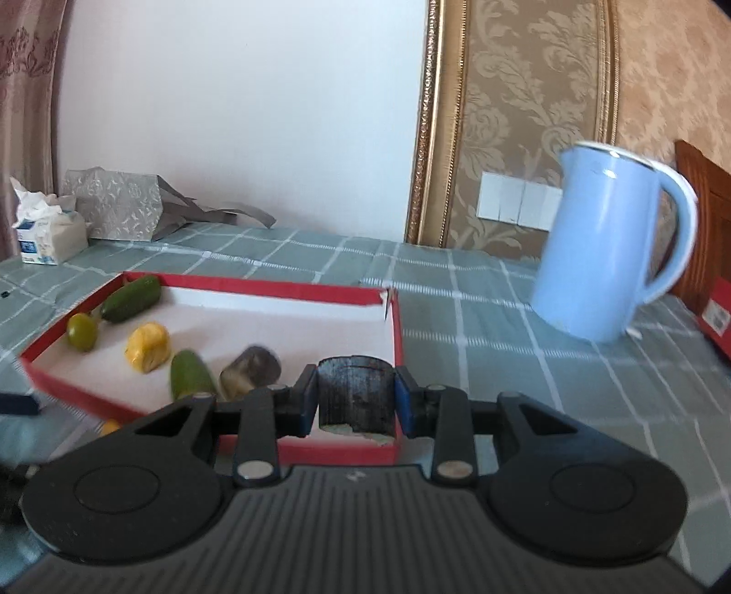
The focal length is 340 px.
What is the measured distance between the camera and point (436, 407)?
9.2cm

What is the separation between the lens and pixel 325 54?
2.020ft

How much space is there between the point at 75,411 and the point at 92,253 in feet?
1.319

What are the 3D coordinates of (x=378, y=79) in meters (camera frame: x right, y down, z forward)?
(0.049, -0.444, 0.625)

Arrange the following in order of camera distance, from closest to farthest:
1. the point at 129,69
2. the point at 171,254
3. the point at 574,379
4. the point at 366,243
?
1. the point at 574,379
2. the point at 171,254
3. the point at 366,243
4. the point at 129,69

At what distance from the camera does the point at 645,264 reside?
0.989 ft

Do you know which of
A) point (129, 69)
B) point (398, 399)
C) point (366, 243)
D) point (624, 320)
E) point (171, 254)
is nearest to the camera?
point (398, 399)

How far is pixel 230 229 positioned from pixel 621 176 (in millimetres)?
622

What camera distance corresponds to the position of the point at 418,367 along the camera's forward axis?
295 mm

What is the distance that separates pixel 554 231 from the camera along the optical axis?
14.96 inches

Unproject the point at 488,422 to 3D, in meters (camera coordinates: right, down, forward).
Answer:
(0.037, 0.037, 0.084)

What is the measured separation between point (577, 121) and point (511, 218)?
9.96 inches

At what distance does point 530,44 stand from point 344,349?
0.648 metres

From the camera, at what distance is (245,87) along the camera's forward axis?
0.671 m

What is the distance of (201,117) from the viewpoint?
28.09 inches

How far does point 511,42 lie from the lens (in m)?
0.469

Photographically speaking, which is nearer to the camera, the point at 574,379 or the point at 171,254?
the point at 574,379

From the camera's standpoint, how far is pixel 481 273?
0.494 metres

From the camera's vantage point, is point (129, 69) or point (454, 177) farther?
point (129, 69)

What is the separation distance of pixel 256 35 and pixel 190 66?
19.8 cm

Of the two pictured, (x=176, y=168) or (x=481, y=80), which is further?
(x=176, y=168)

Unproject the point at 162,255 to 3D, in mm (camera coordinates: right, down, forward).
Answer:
(-304, -53, 475)

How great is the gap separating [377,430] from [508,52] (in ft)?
2.219
